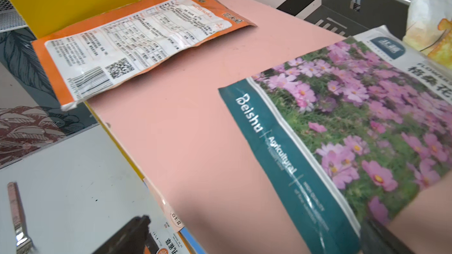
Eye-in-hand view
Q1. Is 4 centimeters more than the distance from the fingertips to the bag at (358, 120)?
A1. no

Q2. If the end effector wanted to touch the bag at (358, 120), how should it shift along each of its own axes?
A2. 6.4 centimeters right / 2.1 centimeters up / 5.1 centimeters forward

